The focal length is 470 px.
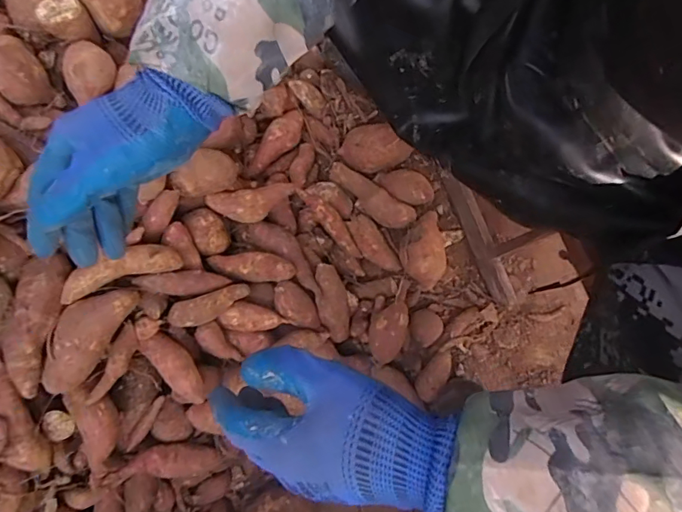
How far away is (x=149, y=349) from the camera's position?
58.0 cm

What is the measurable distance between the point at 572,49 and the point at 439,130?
0.610ft

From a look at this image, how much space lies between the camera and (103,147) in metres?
0.294

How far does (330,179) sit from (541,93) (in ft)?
1.476

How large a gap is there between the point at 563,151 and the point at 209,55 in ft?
0.882

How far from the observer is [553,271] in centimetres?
77.0

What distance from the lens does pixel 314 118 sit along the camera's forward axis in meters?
0.802

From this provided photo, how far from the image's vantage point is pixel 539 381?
743mm

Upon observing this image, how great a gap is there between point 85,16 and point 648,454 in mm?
699

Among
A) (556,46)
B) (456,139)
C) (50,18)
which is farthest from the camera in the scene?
(50,18)

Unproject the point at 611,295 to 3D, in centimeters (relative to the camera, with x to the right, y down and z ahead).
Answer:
(23.1, 3.4, 40.0)

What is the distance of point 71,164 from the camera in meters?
0.300

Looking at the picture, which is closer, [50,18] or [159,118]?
[159,118]

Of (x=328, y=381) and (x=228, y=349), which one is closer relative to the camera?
(x=328, y=381)

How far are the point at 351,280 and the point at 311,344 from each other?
0.458 ft

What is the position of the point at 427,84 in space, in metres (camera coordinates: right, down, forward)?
(0.090, -0.178, 0.488)

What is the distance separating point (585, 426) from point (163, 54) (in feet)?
1.049

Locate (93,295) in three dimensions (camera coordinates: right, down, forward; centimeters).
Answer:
(-28.4, 4.6, 53.9)

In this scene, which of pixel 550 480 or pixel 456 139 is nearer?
pixel 550 480

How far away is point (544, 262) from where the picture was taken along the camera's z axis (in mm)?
773

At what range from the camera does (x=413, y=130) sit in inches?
20.62

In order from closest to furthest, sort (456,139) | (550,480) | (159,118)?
1. (550,480)
2. (159,118)
3. (456,139)

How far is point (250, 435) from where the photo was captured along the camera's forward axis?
10.94 inches
